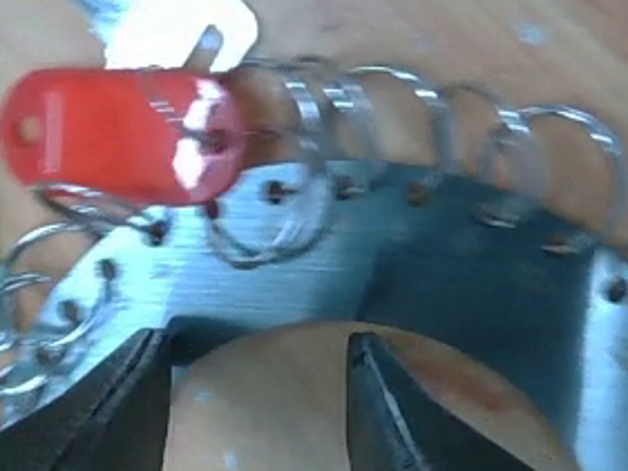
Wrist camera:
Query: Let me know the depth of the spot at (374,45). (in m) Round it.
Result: 0.14 m
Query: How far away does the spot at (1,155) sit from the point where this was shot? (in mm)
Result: 160 mm
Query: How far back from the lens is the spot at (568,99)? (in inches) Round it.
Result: 5 in
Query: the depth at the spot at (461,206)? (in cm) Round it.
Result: 14 cm
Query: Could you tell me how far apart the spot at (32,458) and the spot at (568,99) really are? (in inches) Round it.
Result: 4 in
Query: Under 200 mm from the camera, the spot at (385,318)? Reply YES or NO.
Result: YES
